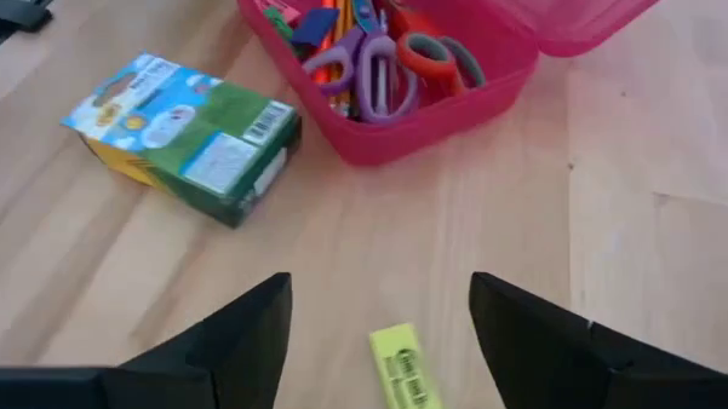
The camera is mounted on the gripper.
Pulled directly away from the camera, would the yellow eraser @ (414, 403) lead the way ahead of the small blue eraser @ (317, 23)?
=> no
First claim: the small blue eraser @ (317, 23) is nearer the camera than the yellow eraser @ (414, 403). Second claim: the yellow eraser @ (414, 403) is nearer the camera than the small blue eraser @ (317, 23). Which is true, the second claim or the first claim?
=> the second claim
Suppose the pink case @ (508, 29) gets nudged to the right in the picture; would it end up more centred?
=> no
